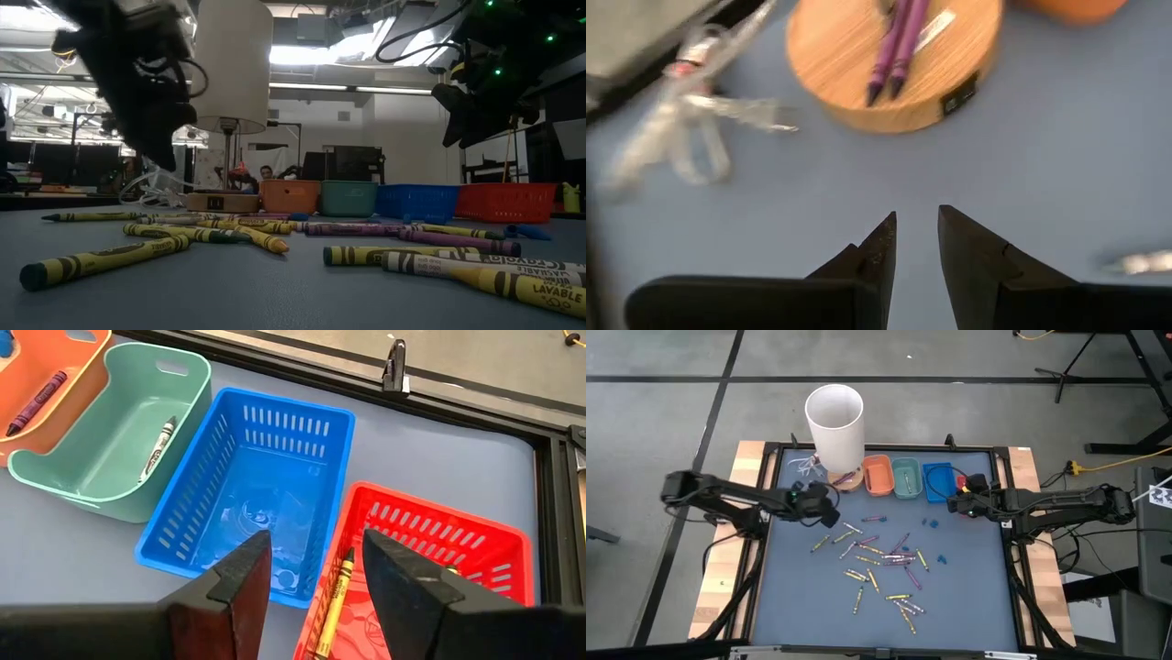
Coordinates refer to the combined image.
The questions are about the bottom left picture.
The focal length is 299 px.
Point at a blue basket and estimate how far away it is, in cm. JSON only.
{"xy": [251, 487], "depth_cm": 26.2}
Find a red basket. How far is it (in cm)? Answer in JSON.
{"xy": [439, 550], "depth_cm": 21.7}
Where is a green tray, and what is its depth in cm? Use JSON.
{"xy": [120, 430], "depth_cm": 28.4}
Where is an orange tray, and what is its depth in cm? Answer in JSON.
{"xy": [38, 367], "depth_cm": 30.5}
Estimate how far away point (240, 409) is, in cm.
25.0
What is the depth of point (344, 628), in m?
0.207
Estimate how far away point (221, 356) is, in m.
0.343
